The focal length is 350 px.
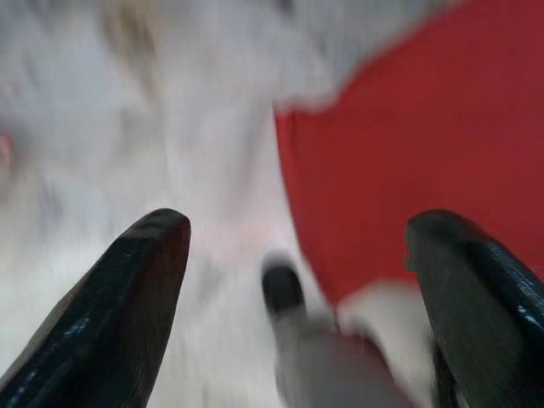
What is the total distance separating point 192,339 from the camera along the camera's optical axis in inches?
23.67

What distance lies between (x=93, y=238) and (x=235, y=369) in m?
0.346

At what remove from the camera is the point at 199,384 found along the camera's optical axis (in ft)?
1.939

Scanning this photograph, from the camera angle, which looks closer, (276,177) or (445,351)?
(445,351)

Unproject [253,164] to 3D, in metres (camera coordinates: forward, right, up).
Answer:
(0.645, -0.038, 0.071)

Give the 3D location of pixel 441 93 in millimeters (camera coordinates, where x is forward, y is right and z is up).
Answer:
(385, 188, 122)

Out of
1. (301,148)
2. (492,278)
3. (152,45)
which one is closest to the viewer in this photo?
(492,278)

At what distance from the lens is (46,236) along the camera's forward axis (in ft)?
2.049

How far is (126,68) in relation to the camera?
0.677 metres

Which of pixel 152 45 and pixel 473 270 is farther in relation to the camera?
pixel 152 45

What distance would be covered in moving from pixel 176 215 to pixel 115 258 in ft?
0.098

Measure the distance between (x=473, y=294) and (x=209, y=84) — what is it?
2.200 ft

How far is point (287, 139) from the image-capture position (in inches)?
24.54

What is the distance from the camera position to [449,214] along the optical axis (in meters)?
0.091

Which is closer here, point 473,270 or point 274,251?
point 473,270

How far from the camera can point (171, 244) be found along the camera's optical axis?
0.275 ft

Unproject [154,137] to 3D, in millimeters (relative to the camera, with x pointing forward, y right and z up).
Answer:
(652, -227, 123)

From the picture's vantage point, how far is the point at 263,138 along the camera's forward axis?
652 millimetres

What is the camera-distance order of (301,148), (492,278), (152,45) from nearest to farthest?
(492,278), (301,148), (152,45)

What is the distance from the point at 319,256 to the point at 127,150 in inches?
15.94

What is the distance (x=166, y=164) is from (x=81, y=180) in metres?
0.161

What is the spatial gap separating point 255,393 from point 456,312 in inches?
23.64

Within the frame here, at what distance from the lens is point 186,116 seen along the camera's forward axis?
25.91 inches
